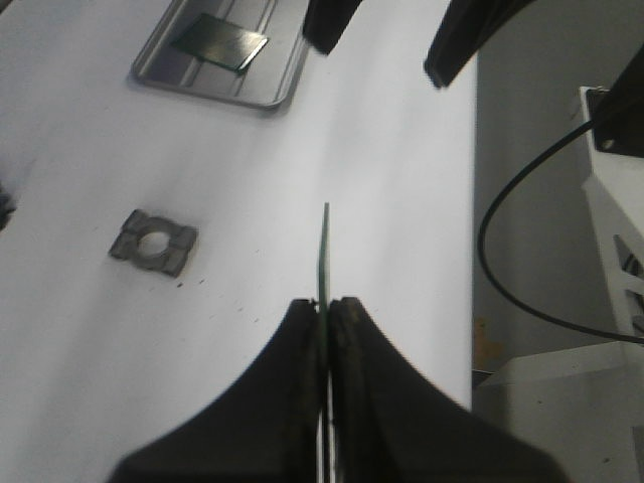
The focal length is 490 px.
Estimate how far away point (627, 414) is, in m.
0.55
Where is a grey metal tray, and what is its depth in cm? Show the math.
Pixel: (164, 67)
Endpoints: (140, 53), (305, 53)
Apparent size = 305 - 140 = 165 px
Physical size ≈ 15.9 cm
Distance from the camera = focal length × physical size / apparent size = 490 × 15.9 / 165 = 47.2 cm
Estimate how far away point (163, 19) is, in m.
0.50
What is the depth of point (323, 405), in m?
0.11
